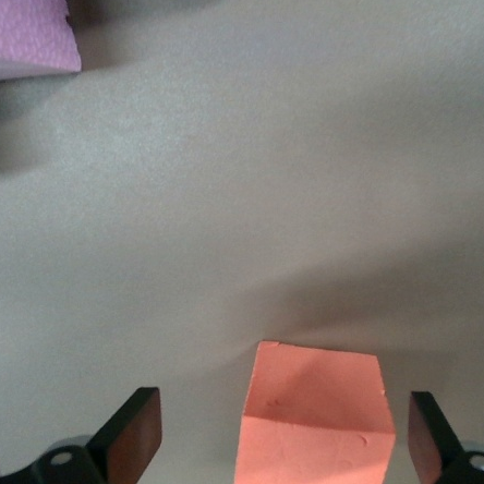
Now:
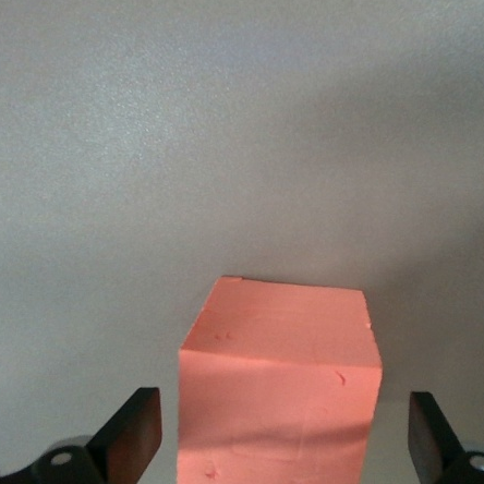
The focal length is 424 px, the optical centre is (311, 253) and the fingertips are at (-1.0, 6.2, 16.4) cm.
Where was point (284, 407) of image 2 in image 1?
[319, 462]
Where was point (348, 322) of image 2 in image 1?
[367, 388]
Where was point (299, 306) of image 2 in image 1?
[327, 372]
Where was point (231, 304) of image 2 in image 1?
[274, 370]
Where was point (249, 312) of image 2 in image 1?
[289, 378]
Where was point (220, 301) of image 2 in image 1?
[265, 367]
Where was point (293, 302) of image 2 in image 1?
[322, 367]
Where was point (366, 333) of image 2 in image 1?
[382, 399]
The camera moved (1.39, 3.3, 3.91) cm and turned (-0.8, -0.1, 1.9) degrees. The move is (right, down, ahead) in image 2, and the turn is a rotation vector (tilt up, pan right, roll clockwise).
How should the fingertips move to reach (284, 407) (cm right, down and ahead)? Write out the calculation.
In image 1: (319, 462)
Lens distortion: small
With the camera's turn undone = (319, 462) rotated by (0.8, 0.1, -1.9) degrees = (326, 454)
Disparity in y = 454 - 407 = 47 px
Pixels from centre = 454 - 253 = 201 px
Depth = (focal length × move down - pixels from centre × move ahead) / disparity = (424 × 3.3 - 201 × 3.91) / 47 = (1399.2 - 785.91) / 47 = 613.29 / 47 = 13.0 cm
Right of the camera = (x - centre x) × depth / focal length = (284 - 311) × 13.0 / 424 = -0.8 cm
Down from the camera = (y - centre y) × depth / focal length = (407 - 253) × 13.0 / 424 = 4.7 cm
From the fingertips = (right, down, depth) - fingertips = (-0.8, 4.7, 13.0) - (-1.0, 6.2, 16.4) = (0.2, -1.5, -3.4) cm
Between the fingers? maybe
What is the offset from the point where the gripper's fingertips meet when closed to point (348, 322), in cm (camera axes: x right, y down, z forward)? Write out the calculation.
In image 1: (367, 388)
Lens distortion: small
With the camera's turn undone = (367, 388) rotated by (0.8, 0.1, -1.9) degrees = (372, 380)
Disparity in y = 380 - 322 = 58 px
Pixels from centre = 380 - 253 = 127 px
Depth = (focal length × move down - pixels from centre × move ahead) / disparity = (424 × 3.3 - 127 × 3.91) / 58 = (1399.2 - 496.57) / 58 = 902.63 / 58 = 15.6 cm
Right of the camera = (x - centre x) × depth / focal length = (348 - 311) × 15.6 / 424 = 1.4 cm
Down from the camera = (y - centre y) × depth / focal length = (322 - 253) × 15.6 / 424 = 2.5 cm
From the fingertips = (right, down, depth) - fingertips = (1.4, 2.5, 15.6) - (-1.0, 6.2, 16.4) = (2.4, -3.7, -0.8) cm
Between the fingers? no
